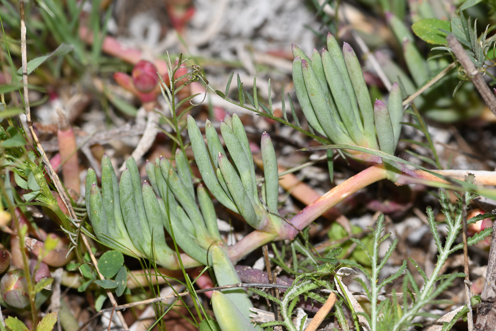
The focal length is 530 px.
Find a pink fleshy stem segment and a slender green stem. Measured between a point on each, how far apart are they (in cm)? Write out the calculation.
Pink fleshy stem segment: at (337, 196), depth ≈ 18.5 cm
Slender green stem: at (281, 121), depth ≈ 17.9 cm
Gap across the image ≈ 3.2 cm
Depth gap = 18.5 − 17.9 = 0.6 cm
Straight-line distance = √(gap across the image² + depth gap²) = √(3.2² + 0.6²) = 3.3 cm
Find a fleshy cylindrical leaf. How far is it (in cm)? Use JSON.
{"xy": [360, 94], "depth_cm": 18.1}
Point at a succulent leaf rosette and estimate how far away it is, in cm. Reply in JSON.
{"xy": [345, 101], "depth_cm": 18.0}
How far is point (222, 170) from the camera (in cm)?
16.7
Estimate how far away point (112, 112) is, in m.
0.266
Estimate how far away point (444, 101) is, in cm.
22.6
